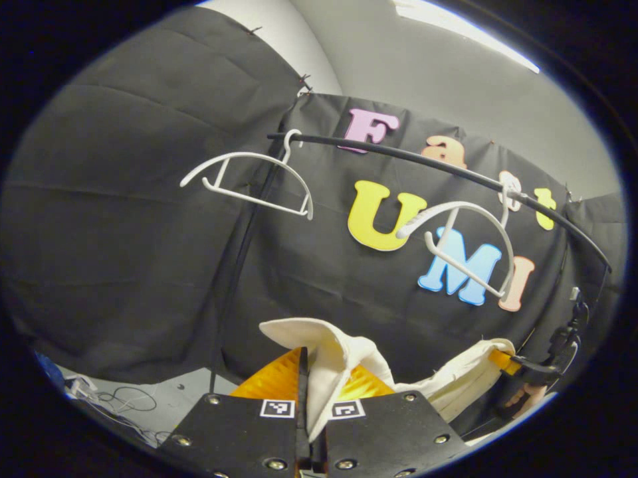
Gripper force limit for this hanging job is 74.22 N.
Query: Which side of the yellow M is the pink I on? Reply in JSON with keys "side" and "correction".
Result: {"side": "right", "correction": "the M is blue, not yellow"}
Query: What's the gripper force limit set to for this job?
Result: 74.22 N
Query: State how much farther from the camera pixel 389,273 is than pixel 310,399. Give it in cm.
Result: 75.5
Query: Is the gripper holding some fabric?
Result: Yes, it has pale fabric pinched between its jaws.
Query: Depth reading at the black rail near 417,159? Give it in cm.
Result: 35.0
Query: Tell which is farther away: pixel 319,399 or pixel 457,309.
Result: pixel 457,309
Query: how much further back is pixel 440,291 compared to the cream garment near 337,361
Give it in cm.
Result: 66.6
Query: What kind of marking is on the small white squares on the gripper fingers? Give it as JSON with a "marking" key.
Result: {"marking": "black and white square fiducial-style pattern"}
